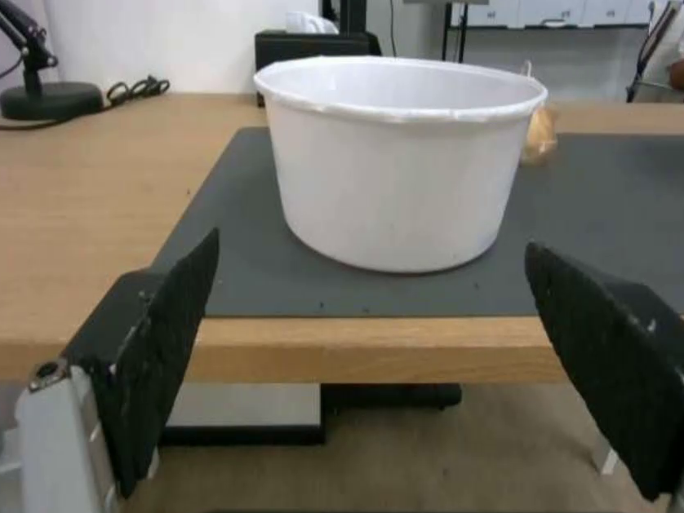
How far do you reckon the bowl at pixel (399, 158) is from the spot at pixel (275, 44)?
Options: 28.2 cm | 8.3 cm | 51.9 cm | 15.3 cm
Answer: 51.9 cm
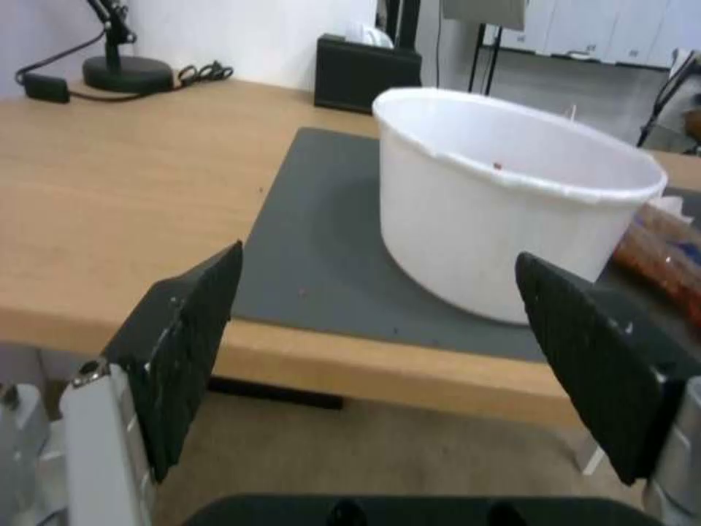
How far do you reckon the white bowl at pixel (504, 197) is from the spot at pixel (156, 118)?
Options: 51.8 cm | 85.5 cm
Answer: 51.8 cm
